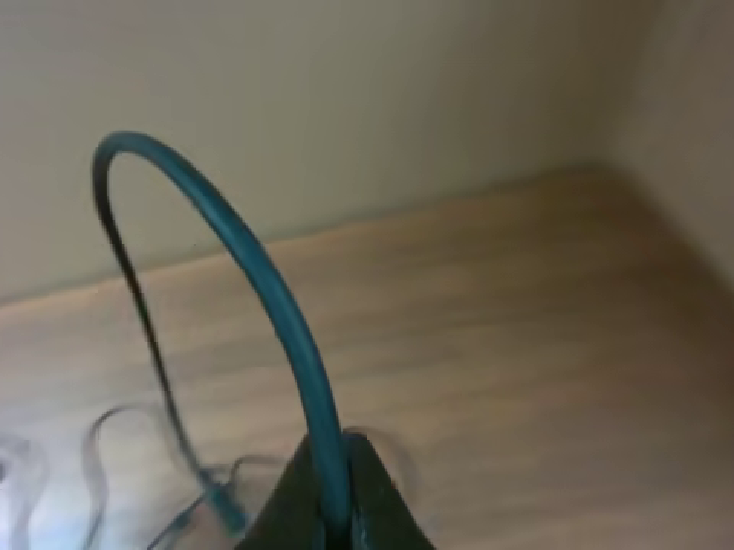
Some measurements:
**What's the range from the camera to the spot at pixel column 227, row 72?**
61.1 centimetres.

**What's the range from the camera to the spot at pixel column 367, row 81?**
66.5 centimetres.

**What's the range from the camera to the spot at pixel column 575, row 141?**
82.6 centimetres.

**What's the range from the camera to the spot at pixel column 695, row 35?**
66.5 centimetres.

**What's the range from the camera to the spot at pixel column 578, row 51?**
70.3 centimetres.

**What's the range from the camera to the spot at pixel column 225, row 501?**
56.9 centimetres.

